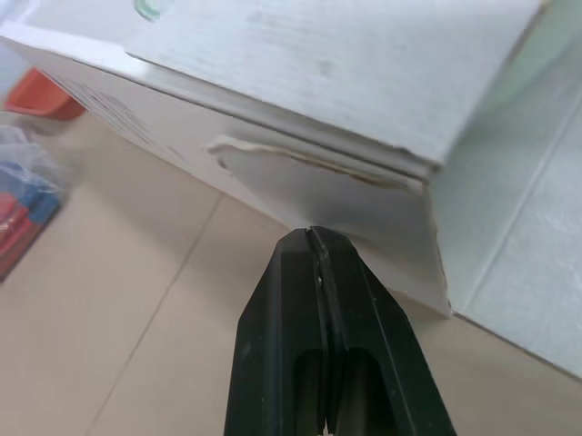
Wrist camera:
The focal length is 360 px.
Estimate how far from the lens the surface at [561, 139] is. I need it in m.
Roughly 0.115 meters
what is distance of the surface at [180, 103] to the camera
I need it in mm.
Roughly 85 millimeters
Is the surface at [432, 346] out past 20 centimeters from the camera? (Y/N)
N
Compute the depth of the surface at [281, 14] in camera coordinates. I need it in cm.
Roughly 7.6 centimeters
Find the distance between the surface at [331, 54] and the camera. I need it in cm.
Roughly 6.6 centimeters
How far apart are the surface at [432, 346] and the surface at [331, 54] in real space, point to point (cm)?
Roughly 8.9 centimeters
